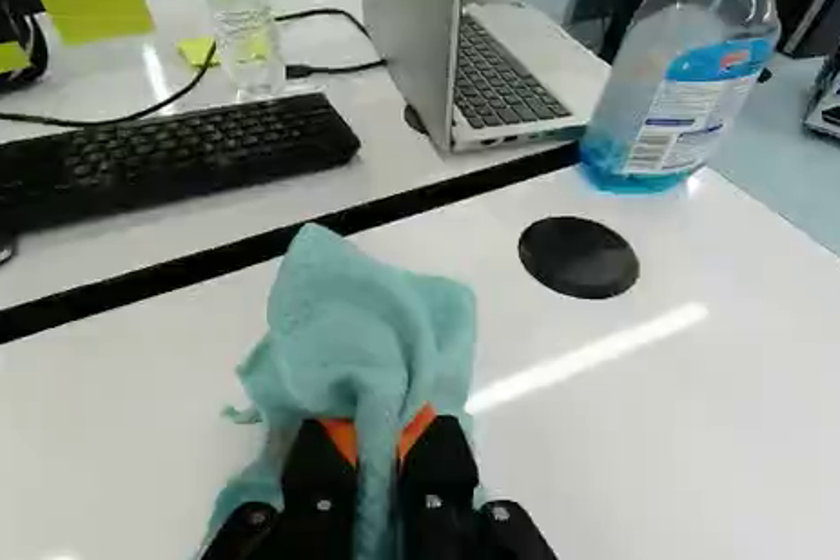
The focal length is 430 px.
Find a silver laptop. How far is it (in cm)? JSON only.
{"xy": [488, 77], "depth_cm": 45.6}
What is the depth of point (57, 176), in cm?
34.6
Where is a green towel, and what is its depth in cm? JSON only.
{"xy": [367, 341], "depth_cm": 15.0}
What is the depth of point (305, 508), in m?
0.125
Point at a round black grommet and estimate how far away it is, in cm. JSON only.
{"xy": [572, 254], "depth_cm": 33.3}
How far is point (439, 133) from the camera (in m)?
0.390
